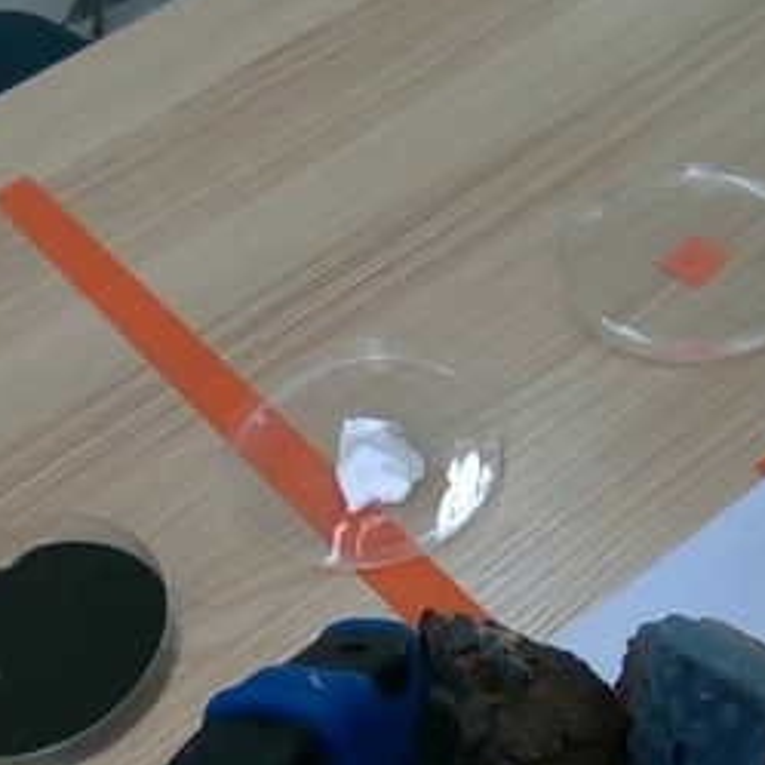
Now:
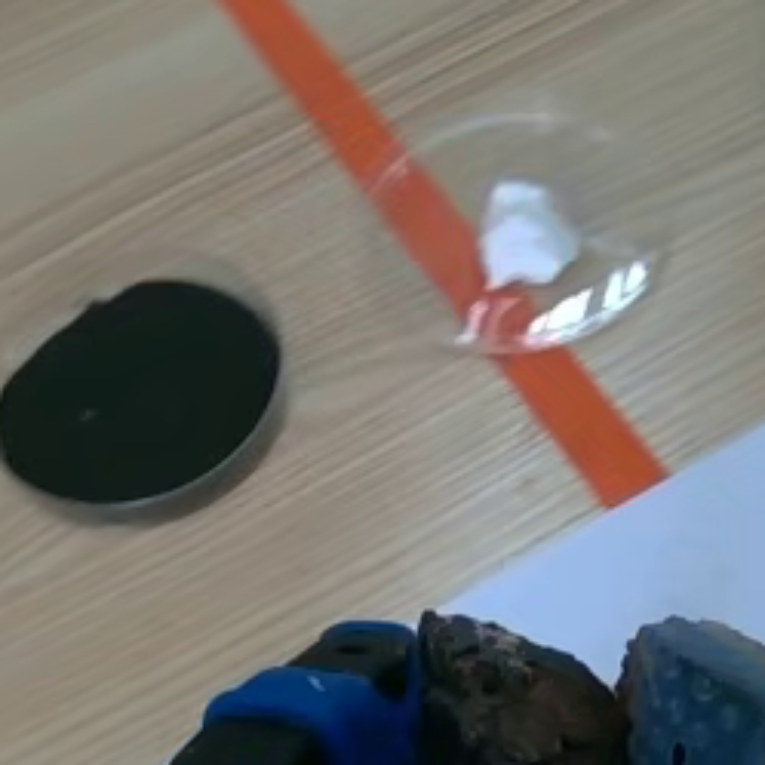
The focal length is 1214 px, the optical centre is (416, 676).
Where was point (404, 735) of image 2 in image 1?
on the gripper
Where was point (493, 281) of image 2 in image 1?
[351, 505]
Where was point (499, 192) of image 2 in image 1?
[348, 426]
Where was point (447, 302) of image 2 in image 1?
[313, 529]
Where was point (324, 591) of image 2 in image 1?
out of view
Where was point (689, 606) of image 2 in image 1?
out of view
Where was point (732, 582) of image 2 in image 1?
hidden
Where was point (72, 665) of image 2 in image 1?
out of view
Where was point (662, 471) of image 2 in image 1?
hidden
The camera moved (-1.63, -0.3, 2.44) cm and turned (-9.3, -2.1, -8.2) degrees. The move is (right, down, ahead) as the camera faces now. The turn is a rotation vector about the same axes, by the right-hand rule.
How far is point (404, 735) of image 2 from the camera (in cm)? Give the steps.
In image 1: it moves with the camera, so can't triangulate
Estimated depth ≈ 13.0 cm
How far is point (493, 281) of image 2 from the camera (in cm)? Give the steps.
In image 1: (351, 505)
Lens distortion: small
Corrected for the turn = (351, 505) rotated by (9.3, 2.1, 8.2) degrees = (434, 294)
Disparity in x = 434 - 493 = -59 px
Pixels from centre = 434 - 416 = 18 px
Depth = (focal length · move right - pixels from centre · move ahead) / disparity = (1214 · (-1.63) - 18 · 2.44) / (-59) = (-1978.82 - 43.92) / (-59) = -2022.74 / (-59) = 34.3 cm
